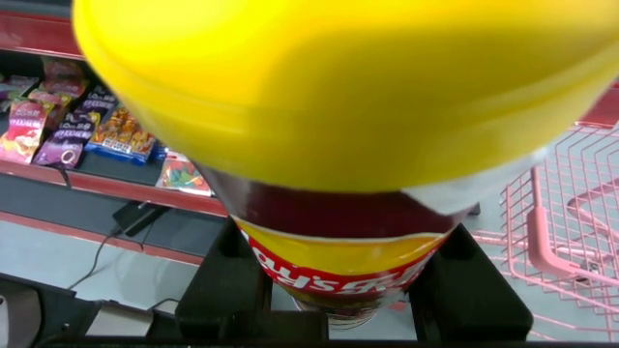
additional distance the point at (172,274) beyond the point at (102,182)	36.4 cm
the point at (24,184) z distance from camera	114.0 cm
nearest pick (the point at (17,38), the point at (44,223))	the point at (17,38)
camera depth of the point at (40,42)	33.7 cm
